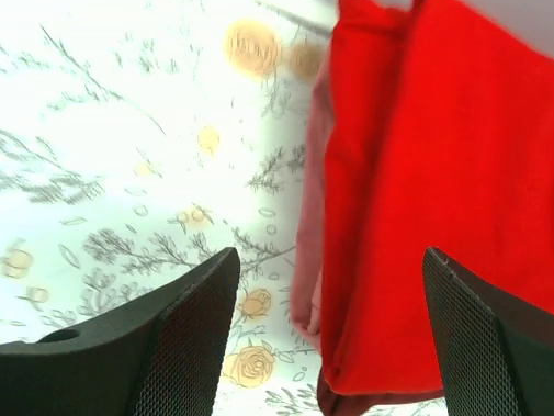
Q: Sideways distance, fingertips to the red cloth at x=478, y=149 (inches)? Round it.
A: 3 in to the right
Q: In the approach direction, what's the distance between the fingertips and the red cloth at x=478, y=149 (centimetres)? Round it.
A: 9 cm
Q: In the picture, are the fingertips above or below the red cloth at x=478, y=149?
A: below
